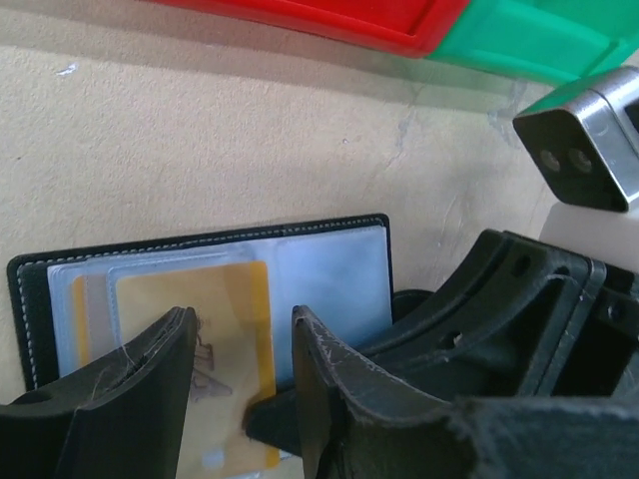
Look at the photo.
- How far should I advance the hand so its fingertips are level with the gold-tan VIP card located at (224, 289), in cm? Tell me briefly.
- 1.6 centimetres more.
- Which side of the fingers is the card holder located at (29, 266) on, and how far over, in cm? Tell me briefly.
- My estimate is 7.0 centimetres to the left.
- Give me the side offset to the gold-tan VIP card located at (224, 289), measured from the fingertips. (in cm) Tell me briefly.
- I'd say 0.7 centimetres to the left.
